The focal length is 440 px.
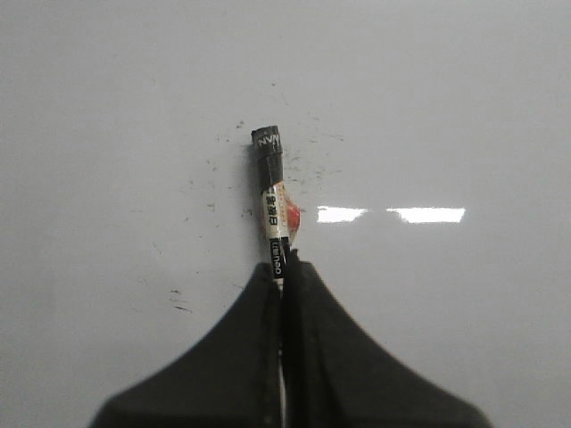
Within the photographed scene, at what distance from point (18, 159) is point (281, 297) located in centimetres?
30.1

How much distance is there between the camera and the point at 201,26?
13.60 inches

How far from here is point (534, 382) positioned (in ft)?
1.07

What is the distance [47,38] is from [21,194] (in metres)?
0.12

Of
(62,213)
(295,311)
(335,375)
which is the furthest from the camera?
(62,213)

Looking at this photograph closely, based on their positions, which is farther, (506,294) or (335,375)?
(506,294)

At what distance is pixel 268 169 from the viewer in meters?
0.28

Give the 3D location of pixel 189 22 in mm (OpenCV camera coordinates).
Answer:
(-76, -135, 346)

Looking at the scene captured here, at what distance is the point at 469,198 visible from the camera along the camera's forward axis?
0.34 m

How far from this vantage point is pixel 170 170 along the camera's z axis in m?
0.34

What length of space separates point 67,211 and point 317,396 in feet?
1.03

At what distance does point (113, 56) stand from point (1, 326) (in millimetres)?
225

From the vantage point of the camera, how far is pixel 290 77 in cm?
34.4

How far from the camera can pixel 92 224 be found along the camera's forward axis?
0.33 m

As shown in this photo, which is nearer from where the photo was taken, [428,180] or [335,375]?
[335,375]

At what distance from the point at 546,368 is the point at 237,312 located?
32.6 centimetres

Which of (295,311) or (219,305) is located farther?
(219,305)

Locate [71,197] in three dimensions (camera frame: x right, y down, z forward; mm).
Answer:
(-163, 2, 334)

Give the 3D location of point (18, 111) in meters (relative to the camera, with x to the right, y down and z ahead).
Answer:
(-0.207, -0.064, 0.340)

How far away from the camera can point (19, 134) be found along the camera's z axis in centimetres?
33.9

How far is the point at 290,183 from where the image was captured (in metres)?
0.34

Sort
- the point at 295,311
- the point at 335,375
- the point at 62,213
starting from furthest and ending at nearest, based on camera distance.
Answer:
the point at 62,213 → the point at 295,311 → the point at 335,375

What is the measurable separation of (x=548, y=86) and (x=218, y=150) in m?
0.27
